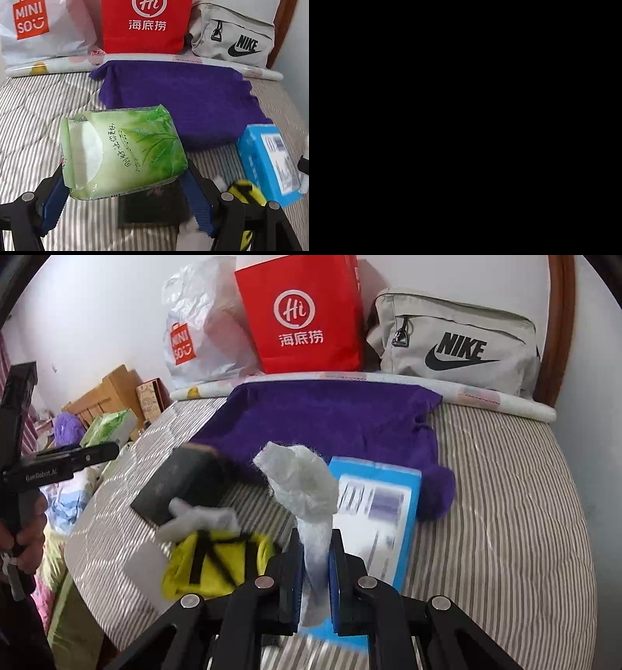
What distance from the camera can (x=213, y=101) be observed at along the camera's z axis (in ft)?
1.258

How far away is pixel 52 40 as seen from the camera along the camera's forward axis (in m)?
0.306

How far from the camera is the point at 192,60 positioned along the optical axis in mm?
420

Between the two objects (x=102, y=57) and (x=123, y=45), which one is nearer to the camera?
(x=102, y=57)

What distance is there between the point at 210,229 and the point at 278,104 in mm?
546

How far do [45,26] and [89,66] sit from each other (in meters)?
0.139

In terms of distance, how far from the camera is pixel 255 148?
26.2cm

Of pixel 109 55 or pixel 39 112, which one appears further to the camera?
pixel 109 55

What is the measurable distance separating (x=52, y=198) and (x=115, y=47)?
438 millimetres

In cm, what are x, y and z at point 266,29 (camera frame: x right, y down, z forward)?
(40.0, -31.2, 45.1)

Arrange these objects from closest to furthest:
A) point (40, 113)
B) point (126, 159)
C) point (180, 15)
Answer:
point (126, 159) < point (40, 113) < point (180, 15)

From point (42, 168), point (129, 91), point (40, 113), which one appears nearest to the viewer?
point (42, 168)

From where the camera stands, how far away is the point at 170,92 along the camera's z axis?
37.8 cm

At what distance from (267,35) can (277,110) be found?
260mm

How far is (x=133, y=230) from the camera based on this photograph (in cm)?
20.6

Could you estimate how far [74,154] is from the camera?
0.088m

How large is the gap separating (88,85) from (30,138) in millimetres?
168

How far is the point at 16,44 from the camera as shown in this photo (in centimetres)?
28.0

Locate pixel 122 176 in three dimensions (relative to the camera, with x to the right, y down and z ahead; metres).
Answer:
(-0.015, 0.025, 0.085)

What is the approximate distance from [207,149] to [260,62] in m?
0.409

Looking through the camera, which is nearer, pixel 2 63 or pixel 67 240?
pixel 67 240

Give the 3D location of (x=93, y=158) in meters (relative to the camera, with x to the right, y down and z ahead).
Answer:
(-0.032, 0.018, 0.088)

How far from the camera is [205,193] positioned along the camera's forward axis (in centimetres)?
8.3
